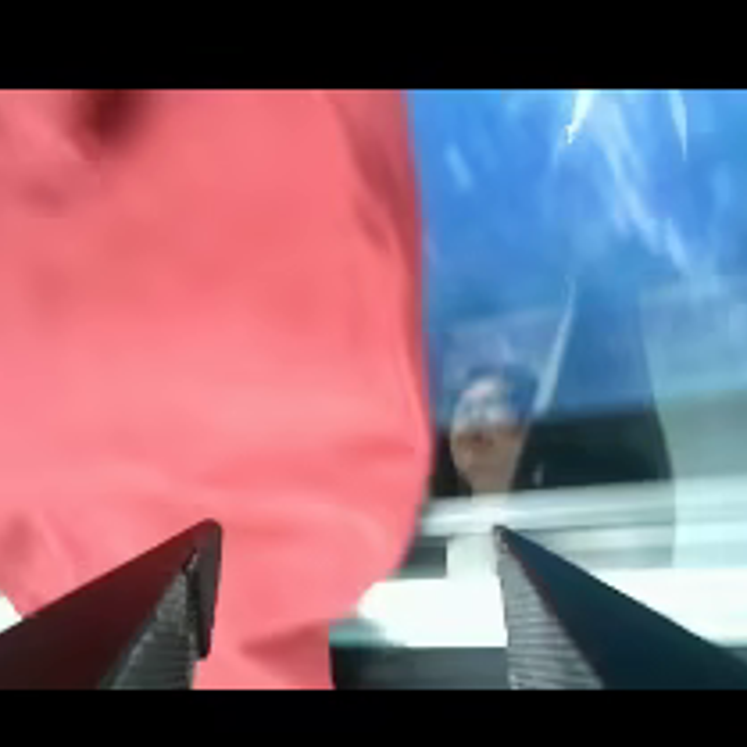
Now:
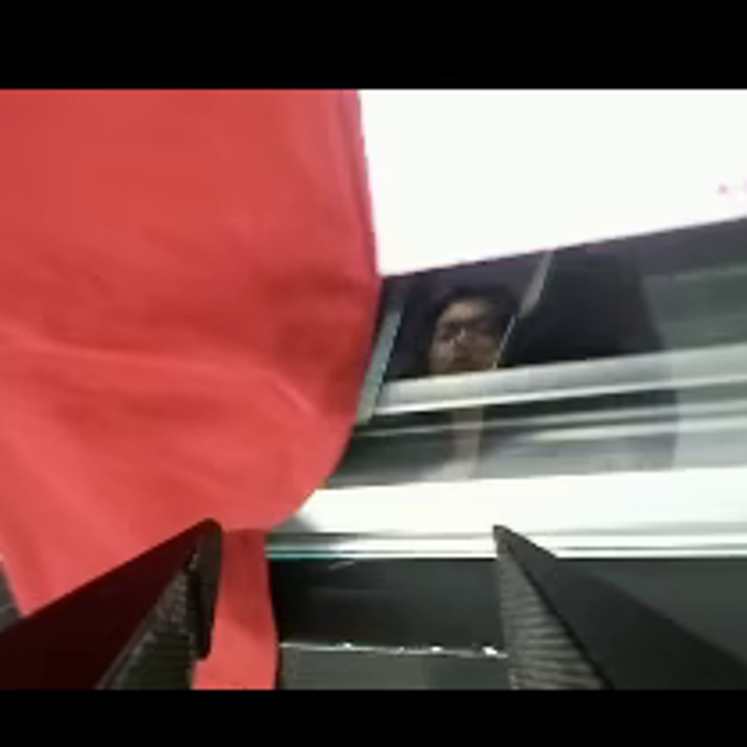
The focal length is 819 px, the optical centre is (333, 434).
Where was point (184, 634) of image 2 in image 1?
on the gripper
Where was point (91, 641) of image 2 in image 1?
on the gripper
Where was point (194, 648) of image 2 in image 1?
on the gripper
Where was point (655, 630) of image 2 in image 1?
on the gripper
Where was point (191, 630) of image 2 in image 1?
on the gripper
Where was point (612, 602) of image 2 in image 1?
on the gripper
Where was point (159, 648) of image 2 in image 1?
on the gripper
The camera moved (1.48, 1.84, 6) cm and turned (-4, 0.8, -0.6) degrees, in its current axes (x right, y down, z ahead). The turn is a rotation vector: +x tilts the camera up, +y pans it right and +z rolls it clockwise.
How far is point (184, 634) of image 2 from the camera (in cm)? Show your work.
Match in image 1: it moves with the camera, so can't triangulate
Estimated depth: about 14.0 cm
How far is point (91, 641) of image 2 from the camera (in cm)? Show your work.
Match in image 1: it moves with the camera, so can't triangulate
Estimated depth: about 10.7 cm
